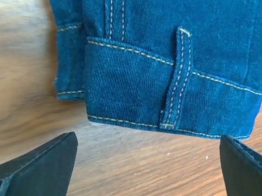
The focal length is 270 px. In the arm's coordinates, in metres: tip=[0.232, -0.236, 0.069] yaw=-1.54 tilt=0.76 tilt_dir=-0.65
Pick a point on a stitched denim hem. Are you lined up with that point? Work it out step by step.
Stitched denim hem: at (171, 94)
Where the gripper would land if lowered vertically: (108, 109)
Error right in the image ≈ 0.016 m
Error up in the image ≈ 0.025 m
Image right, in the arm's axes = (cos(yaw), sin(yaw)) = (cos(-1.54), sin(-1.54)) = (0.031, -1.000)
Image up, in the arm's axes = (-sin(yaw), cos(yaw)) = (1.000, 0.031)
Move = error right × image right + error up × image up = 0.016 × (0.031, -1.000) + 0.025 × (1.000, 0.031) = (0.025, -0.015) m
Target = tip + move = (0.232, -0.236) + (0.025, -0.015) = (0.257, -0.251) m
Length of the move = √(0.025² + (-0.015)²) = 0.029 m
Lined up (within 0.02 m)? 0.029 ≥ 0.02, so no
